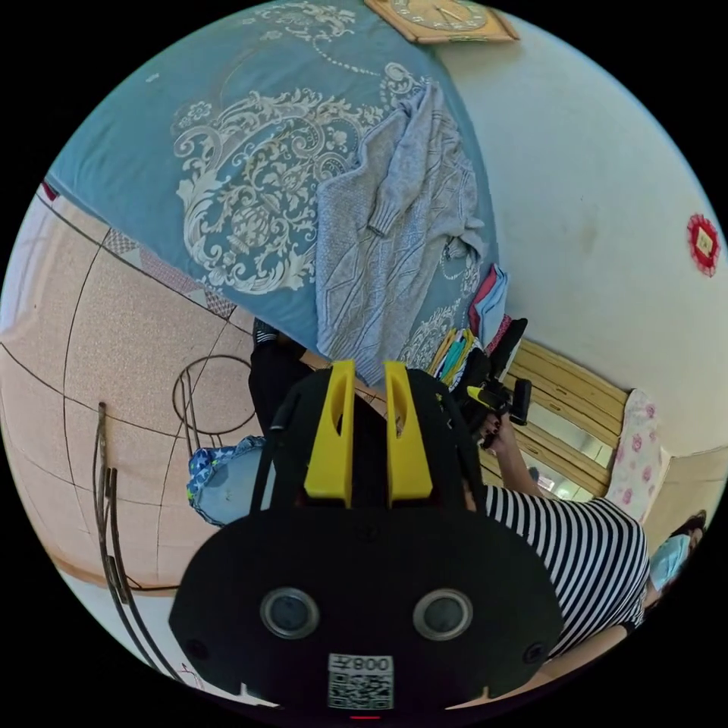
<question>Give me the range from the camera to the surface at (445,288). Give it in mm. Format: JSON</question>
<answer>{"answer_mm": 630}</answer>
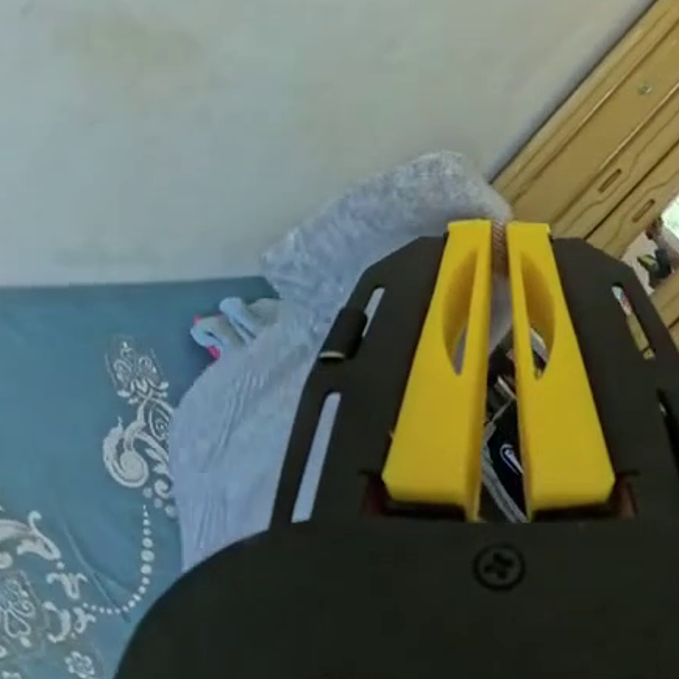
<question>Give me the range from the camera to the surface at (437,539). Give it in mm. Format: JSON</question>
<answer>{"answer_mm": 57}</answer>
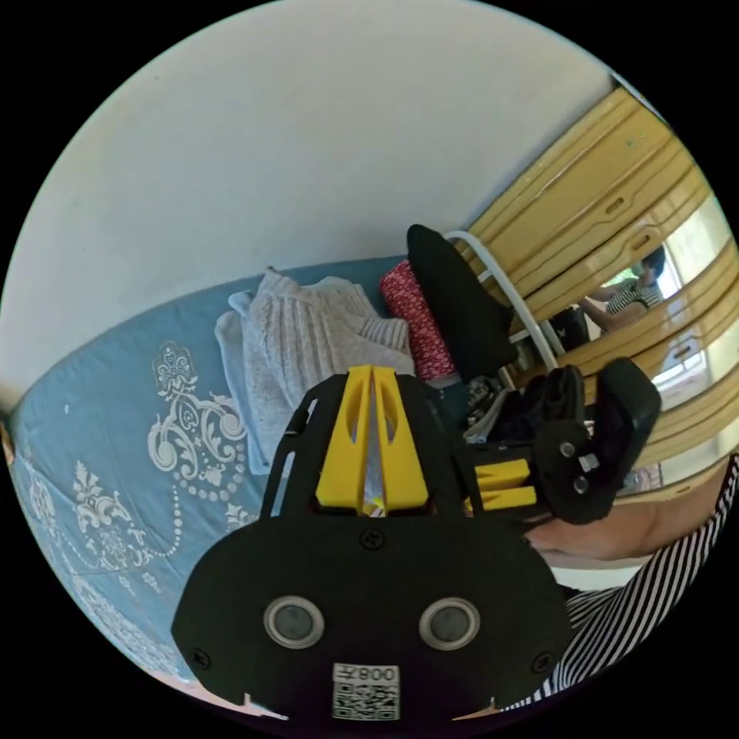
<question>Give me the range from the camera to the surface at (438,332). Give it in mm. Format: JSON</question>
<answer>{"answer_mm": 516}</answer>
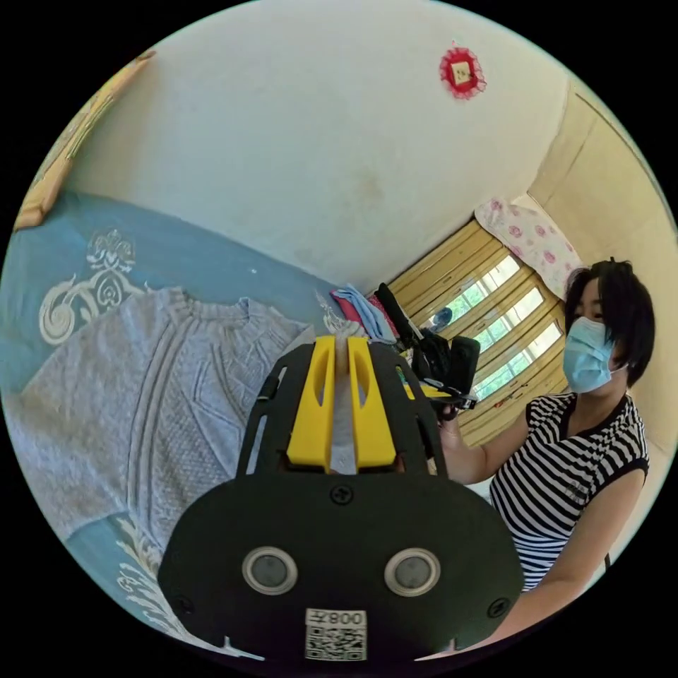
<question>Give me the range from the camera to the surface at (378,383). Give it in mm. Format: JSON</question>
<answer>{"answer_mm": 88}</answer>
